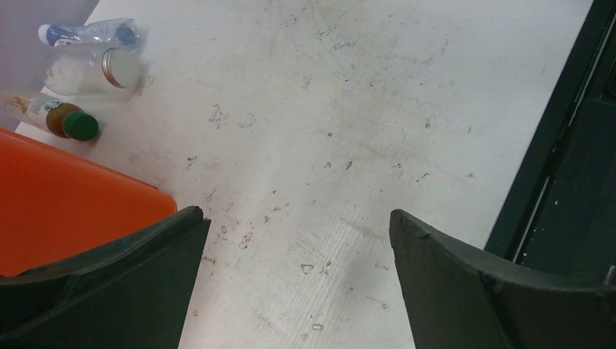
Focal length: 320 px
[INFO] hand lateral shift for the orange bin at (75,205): 19.5 centimetres to the left
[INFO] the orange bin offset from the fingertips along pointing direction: 6.8 centimetres
